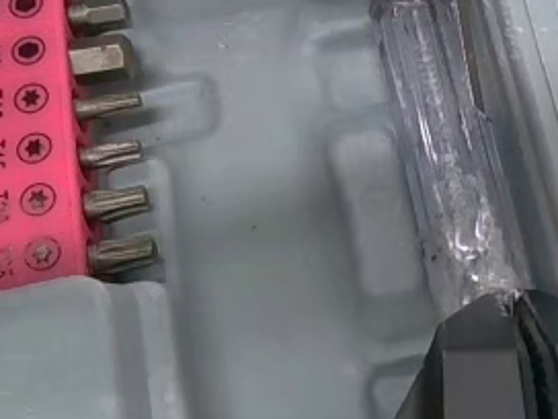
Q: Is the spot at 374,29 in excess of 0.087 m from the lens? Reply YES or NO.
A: YES.
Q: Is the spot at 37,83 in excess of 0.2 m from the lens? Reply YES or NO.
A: NO.
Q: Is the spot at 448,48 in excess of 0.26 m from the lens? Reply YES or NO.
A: NO.
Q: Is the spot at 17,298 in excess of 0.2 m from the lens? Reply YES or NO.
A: NO.
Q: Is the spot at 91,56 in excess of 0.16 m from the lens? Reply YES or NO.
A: NO.
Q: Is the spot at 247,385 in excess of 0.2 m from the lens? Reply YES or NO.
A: NO.
